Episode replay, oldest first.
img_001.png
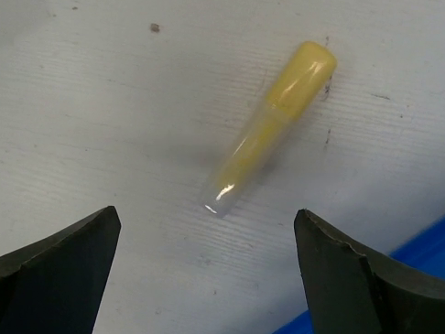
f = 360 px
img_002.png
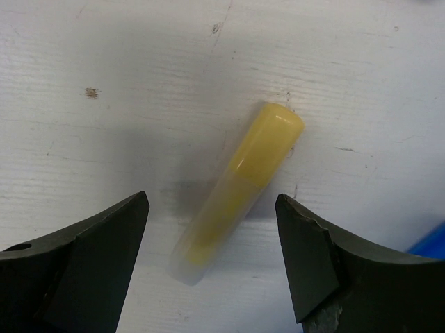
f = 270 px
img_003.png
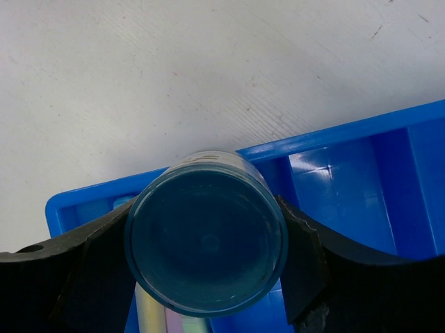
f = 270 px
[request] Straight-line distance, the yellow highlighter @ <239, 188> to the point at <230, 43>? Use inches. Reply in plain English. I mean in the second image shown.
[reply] About 2.9 inches apart.
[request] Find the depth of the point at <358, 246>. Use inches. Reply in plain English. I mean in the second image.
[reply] I'd say 3.1 inches.
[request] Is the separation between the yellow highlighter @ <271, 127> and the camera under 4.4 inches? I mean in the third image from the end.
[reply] No
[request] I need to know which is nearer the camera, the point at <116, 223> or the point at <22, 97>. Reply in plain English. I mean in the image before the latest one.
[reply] Closer: the point at <116, 223>
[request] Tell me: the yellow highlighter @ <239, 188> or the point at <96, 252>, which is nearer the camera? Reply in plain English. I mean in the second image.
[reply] the point at <96, 252>
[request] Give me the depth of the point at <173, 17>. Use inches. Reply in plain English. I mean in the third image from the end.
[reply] I'd estimate 8.7 inches.
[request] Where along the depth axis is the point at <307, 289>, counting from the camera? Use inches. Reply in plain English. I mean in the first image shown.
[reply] Approximately 5.0 inches.
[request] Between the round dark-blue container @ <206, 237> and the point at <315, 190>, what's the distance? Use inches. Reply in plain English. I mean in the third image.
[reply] Looks like 6.5 inches.
